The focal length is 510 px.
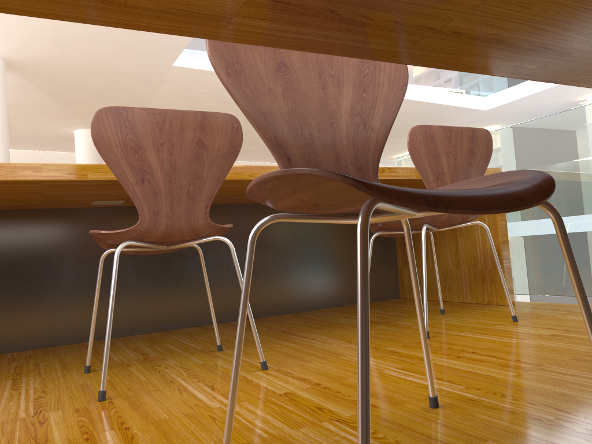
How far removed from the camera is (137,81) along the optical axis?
6745 mm

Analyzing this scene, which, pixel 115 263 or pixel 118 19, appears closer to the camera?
pixel 118 19

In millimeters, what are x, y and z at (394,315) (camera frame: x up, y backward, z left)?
(-402, -2207, -424)

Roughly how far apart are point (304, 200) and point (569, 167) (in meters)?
1.86

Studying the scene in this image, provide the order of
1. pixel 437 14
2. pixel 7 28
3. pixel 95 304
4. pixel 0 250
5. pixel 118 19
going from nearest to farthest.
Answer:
pixel 118 19 → pixel 437 14 → pixel 95 304 → pixel 0 250 → pixel 7 28

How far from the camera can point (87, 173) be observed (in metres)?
1.48

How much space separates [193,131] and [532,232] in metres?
1.62

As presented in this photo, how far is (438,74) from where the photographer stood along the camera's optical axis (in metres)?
11.2

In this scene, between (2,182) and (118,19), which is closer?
(118,19)

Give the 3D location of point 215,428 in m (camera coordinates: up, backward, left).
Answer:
(-0.37, -0.92, 0.14)

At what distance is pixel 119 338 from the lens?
84.4 inches

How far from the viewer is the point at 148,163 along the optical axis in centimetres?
128

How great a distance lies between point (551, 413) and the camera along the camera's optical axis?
0.87 metres

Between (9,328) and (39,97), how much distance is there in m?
5.85

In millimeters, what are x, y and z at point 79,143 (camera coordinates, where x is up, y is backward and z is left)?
(1303, -8465, 3575)

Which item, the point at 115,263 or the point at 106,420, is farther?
the point at 115,263

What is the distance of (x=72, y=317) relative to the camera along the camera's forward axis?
2093 mm

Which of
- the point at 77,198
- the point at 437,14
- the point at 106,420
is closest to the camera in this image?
the point at 437,14

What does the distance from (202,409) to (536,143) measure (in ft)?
6.08

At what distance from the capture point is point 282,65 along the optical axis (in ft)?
2.79

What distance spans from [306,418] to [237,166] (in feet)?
3.15

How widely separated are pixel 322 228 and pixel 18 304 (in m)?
1.42

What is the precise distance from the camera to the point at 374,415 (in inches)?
36.6
